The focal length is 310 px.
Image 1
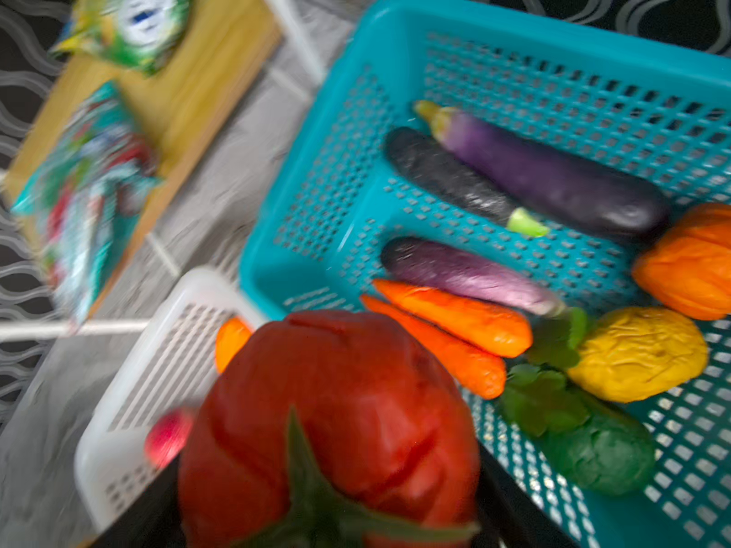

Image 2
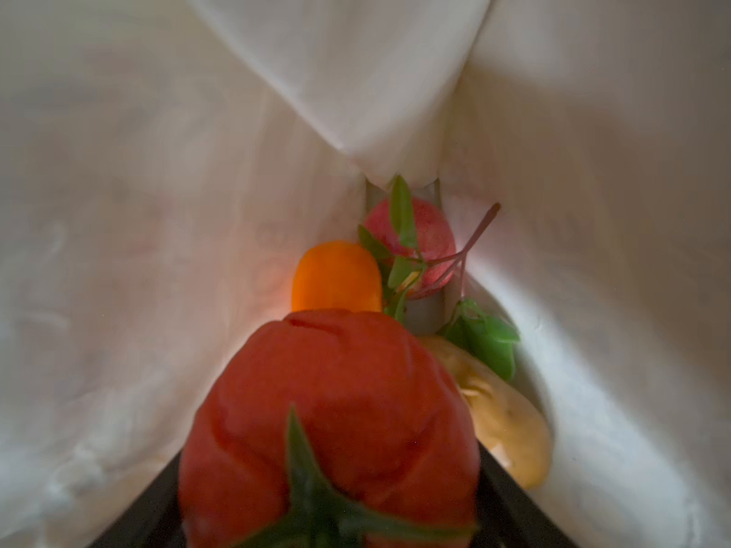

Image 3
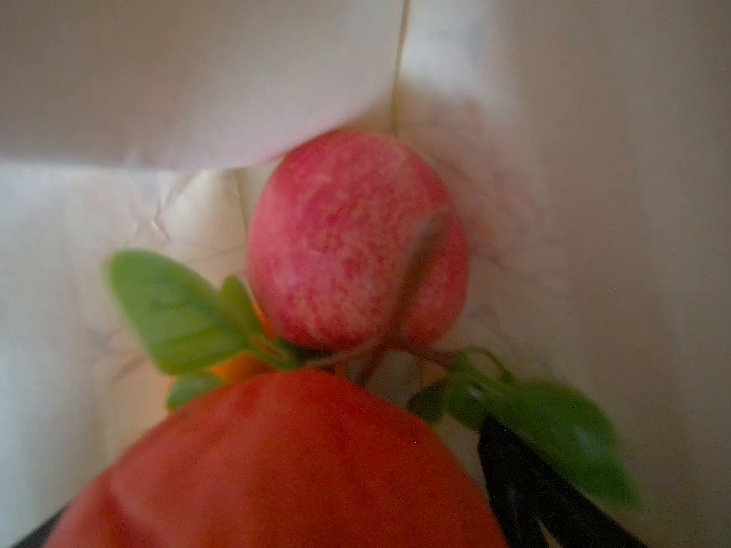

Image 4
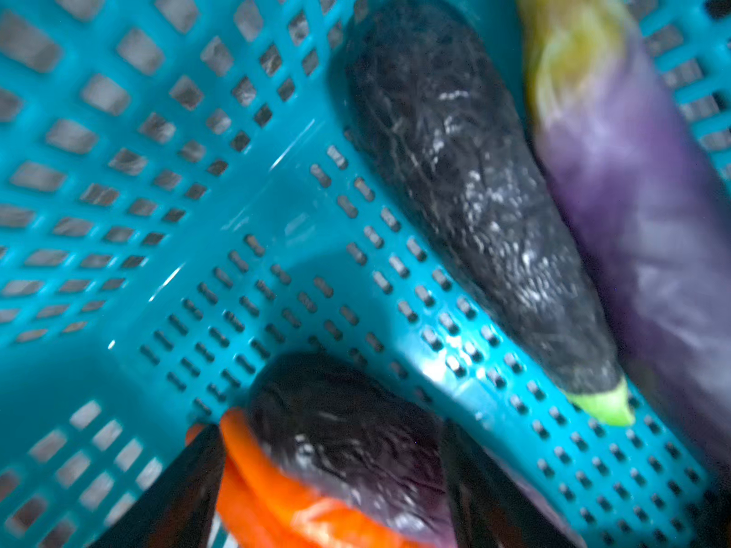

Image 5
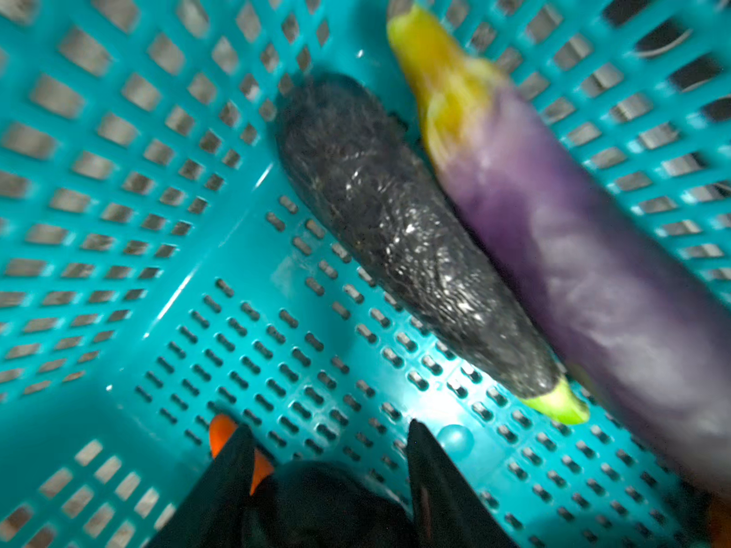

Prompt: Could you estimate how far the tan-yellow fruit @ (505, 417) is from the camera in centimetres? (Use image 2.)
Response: 15 centimeters

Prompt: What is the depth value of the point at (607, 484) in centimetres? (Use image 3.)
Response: 11 centimeters

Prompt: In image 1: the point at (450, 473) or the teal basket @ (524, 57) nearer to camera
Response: the point at (450, 473)

